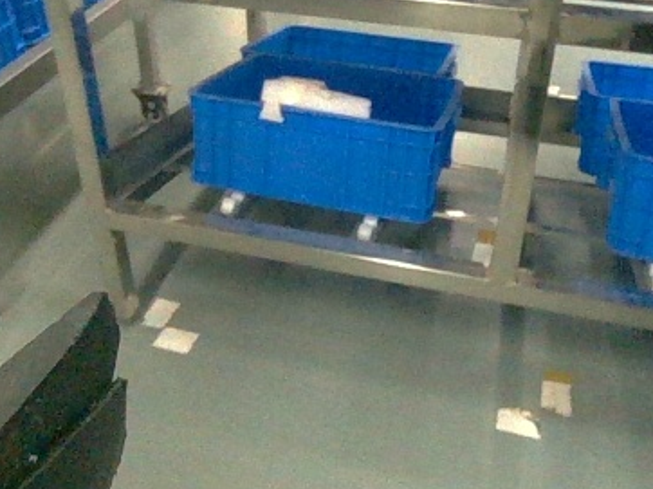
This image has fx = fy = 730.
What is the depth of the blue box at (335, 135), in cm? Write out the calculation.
Actual size ≈ 40.7 cm
Edges: (194, 114), (442, 151)
Size in pixels = √((442 - 194)² + (151 - 114)²) = 251 px
Distance from the camera = focal length · actual size / size in pixels = 730 · 40.7 / 251 = 118.4 cm
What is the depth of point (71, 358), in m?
0.08
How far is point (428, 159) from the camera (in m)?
1.12
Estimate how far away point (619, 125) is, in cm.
118.1
